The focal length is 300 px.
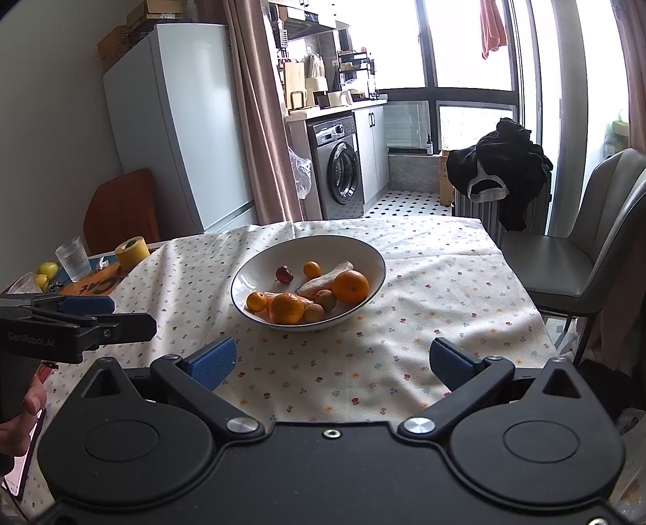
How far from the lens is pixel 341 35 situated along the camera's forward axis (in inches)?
93.11

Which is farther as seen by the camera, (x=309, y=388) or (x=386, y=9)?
(x=386, y=9)

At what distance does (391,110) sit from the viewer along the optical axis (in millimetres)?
2640

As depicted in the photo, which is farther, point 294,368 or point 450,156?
point 450,156

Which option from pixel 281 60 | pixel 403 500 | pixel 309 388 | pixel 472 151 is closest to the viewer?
pixel 403 500

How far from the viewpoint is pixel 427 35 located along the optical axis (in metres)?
2.01

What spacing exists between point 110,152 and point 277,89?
2.910ft

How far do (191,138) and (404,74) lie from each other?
2.29m

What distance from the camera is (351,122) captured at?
6.614ft

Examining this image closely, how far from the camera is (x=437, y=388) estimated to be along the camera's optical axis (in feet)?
0.86

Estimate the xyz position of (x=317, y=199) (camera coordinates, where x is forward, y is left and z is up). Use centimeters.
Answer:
(183.3, 8.5, 41.3)

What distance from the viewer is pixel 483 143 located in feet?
3.56

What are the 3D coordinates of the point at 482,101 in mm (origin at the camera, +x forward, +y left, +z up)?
(2145, -1346, 1467)

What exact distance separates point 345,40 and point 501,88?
1571 mm

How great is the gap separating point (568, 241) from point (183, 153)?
1.57m

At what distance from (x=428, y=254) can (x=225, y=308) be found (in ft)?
1.05

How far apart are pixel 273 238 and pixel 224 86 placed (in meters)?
0.92

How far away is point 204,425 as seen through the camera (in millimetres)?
53

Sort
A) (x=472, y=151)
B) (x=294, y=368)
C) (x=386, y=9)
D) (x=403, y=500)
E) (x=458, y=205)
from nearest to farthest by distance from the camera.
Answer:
(x=403, y=500) < (x=294, y=368) < (x=472, y=151) < (x=458, y=205) < (x=386, y=9)

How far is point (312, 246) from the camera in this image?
1.565 ft

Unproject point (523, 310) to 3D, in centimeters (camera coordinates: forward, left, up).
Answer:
(32.2, -24.3, -5.6)

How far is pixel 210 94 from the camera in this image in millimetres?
1007

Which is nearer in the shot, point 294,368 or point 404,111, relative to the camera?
point 294,368
